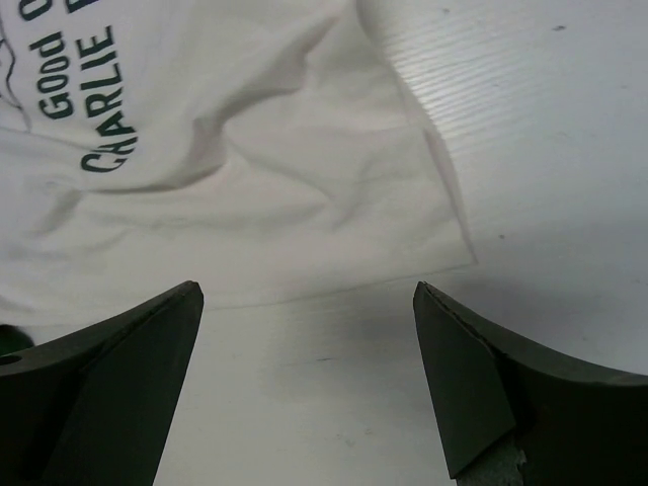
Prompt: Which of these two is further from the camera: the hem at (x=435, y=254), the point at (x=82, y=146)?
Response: the point at (x=82, y=146)

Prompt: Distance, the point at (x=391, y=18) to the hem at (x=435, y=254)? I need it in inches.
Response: about 4.8 inches

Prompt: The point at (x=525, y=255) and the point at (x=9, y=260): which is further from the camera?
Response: the point at (x=9, y=260)

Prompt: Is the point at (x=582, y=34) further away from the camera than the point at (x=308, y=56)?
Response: no

